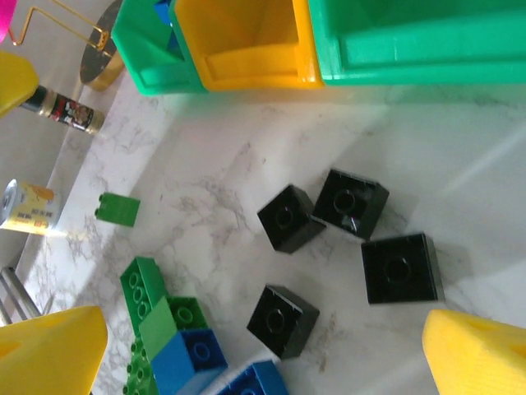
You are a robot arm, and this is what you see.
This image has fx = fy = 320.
Operator: If the gripper shifted slightly right, as seen from its camera, would its distance to the blue lego near x=191, y=361 become larger or smaller?
A) smaller B) larger
Robot: B
Operator: In an image editor, if I drag the gripper horizontally until it overlaps the blue lego near x=191, y=361, which direction, left or right, do I drag?
A) right B) left
Robot: B
